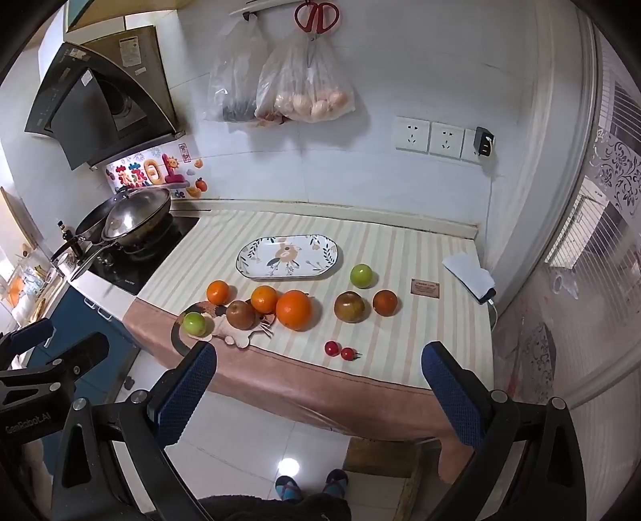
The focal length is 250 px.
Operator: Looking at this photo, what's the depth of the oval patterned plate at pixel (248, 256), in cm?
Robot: Maybe 68.5 cm.
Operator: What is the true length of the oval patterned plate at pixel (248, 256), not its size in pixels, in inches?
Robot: Probably 11.1 in.
